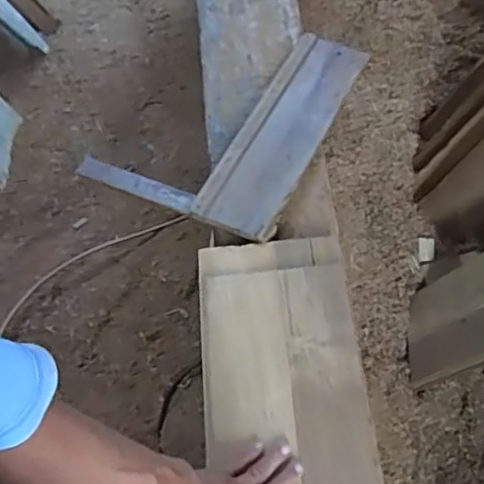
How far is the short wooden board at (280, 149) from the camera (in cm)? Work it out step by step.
Edge pixels: (329, 40), (224, 229)
Actual span: about 33.1 cm
Span in the image = sqrt((329 - 224)^2 + (229 - 40)^2) = 216 px
Focal length: about 610 px
Depth = focal length * actual span / span in the image = 610 * 33.1 / 216 = 93.5 cm
